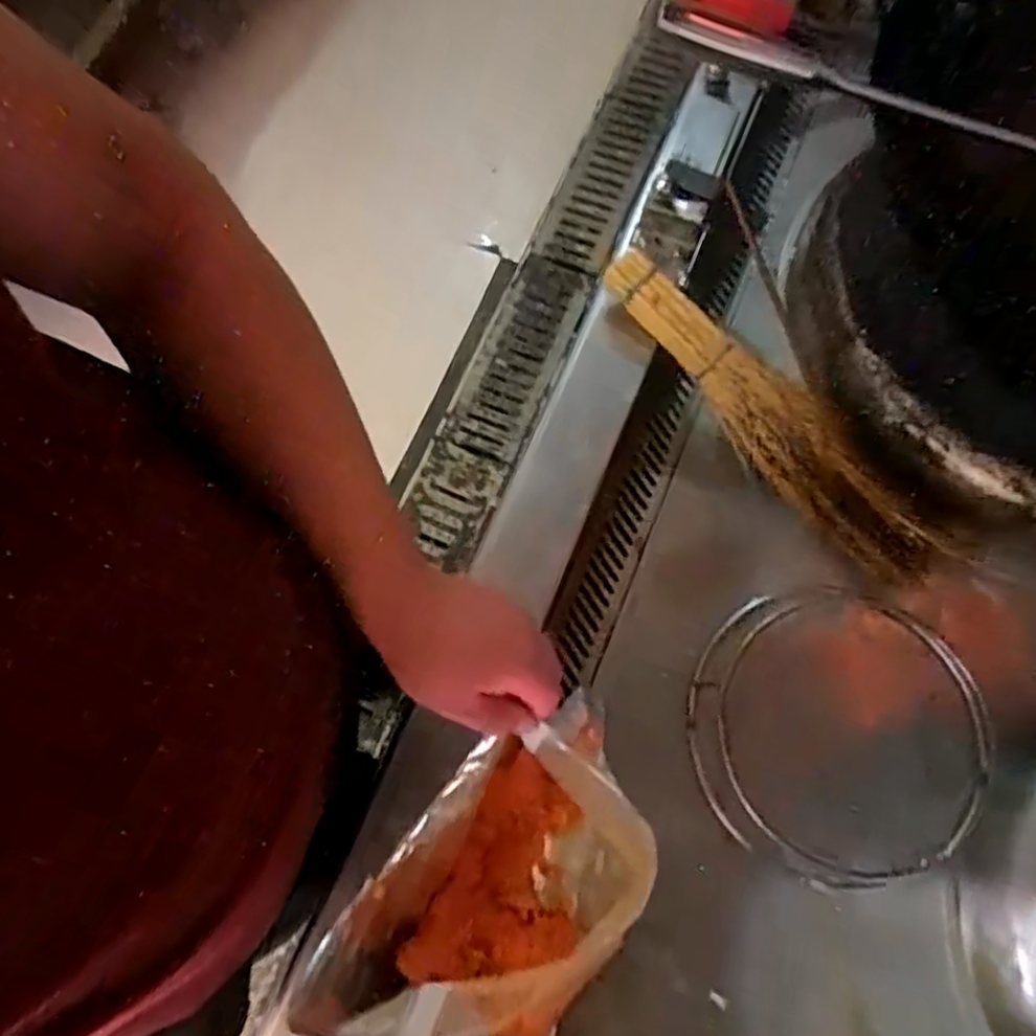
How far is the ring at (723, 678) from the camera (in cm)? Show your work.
Opposite edges: (685, 737), (991, 737)
Actual size parallel to the image plane ≈ 26.2 cm
Size in the image = 991 - 685 = 306 px
Focal length ≈ 710 px
Depth = focal length × actual size / size in the image = 710 × 26.2 / 306 = 60.8 cm
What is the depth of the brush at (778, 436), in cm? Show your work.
Opposite edges: (619, 256), (917, 578)
Actual size parallel to the image plane ≈ 39.4 cm
Size in the image = √((917 - 619)² + (578 - 256)²) = 439 px
Depth = focal length × actual size / size in the image = 710 × 39.4 / 439 = 63.7 cm
